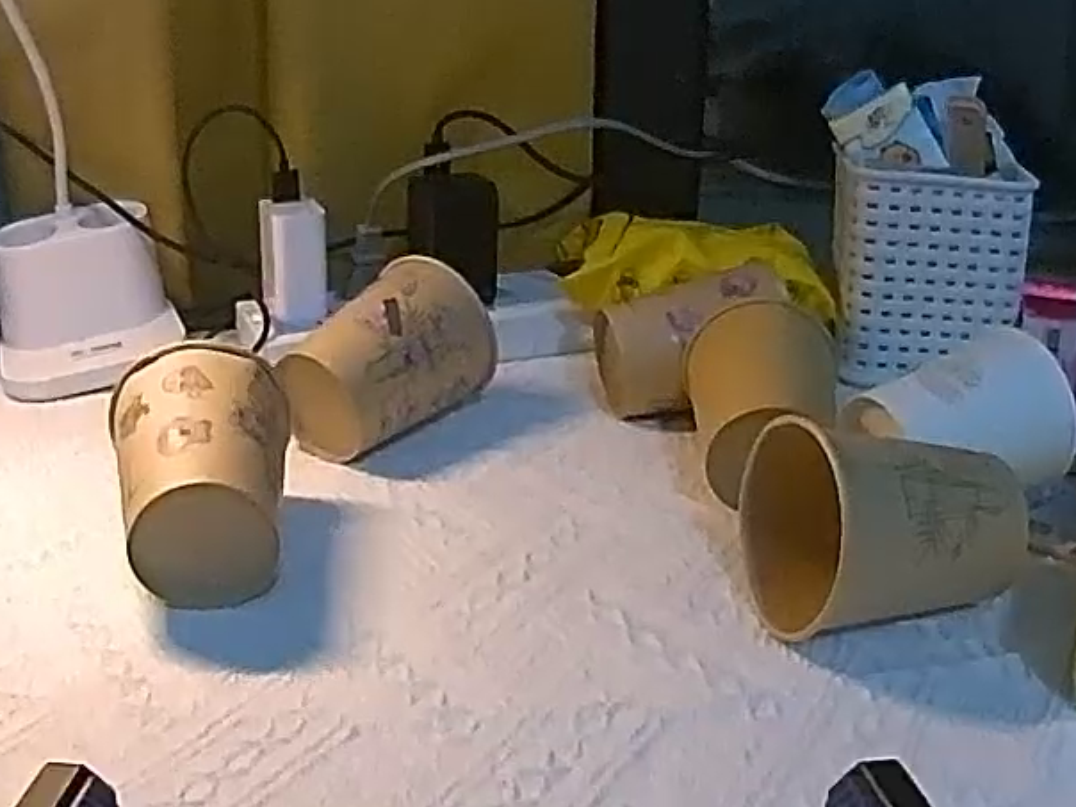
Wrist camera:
Q1. Width across the brown paper cup located at <195, 415>, please. (in millimeters) Leave out the unit.
A1. 56

Q2. Is it the warm bar lamp located at <75, 278> or the brown paper cup located at <195, 415> that's farther from the camera?
A2. warm bar lamp

